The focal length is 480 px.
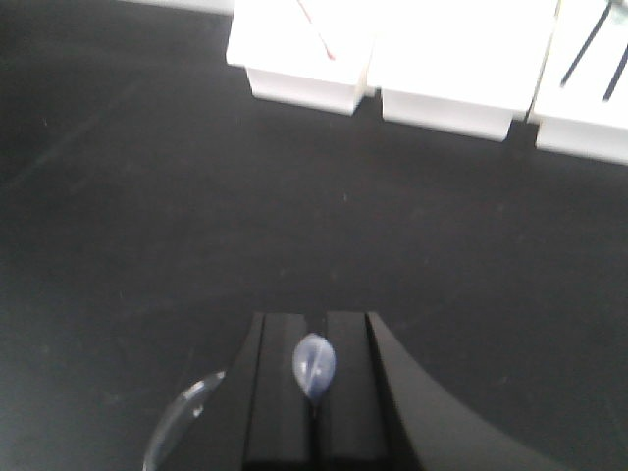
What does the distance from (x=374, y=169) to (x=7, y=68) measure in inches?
21.56

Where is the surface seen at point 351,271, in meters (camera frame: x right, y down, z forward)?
(0.030, 0.041, 0.390)

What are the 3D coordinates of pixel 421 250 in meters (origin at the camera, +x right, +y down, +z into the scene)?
(0.089, 0.025, 0.403)

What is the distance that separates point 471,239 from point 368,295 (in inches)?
4.18

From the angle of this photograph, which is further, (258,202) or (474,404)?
(258,202)

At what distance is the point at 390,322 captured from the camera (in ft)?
1.17

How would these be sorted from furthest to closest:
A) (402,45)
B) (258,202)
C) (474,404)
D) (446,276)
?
(402,45) → (258,202) → (446,276) → (474,404)

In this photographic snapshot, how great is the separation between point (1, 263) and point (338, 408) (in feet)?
1.41

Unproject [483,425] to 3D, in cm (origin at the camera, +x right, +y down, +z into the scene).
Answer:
(2.6, 3.1, 7.5)

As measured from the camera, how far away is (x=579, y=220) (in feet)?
1.37

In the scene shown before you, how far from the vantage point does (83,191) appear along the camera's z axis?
479 millimetres

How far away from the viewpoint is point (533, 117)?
1.463 ft

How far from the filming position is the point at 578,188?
0.45m

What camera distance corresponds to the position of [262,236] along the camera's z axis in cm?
42.3

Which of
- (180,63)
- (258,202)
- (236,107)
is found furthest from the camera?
(180,63)

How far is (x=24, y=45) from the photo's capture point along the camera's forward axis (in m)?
0.73

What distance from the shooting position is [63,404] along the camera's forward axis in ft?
1.07

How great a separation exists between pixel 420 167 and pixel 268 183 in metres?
0.15

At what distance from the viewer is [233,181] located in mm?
478

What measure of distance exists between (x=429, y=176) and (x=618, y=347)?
211mm

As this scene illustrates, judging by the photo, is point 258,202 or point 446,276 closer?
point 446,276

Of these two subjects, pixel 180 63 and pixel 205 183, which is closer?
pixel 205 183

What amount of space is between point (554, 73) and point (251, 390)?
0.45 metres
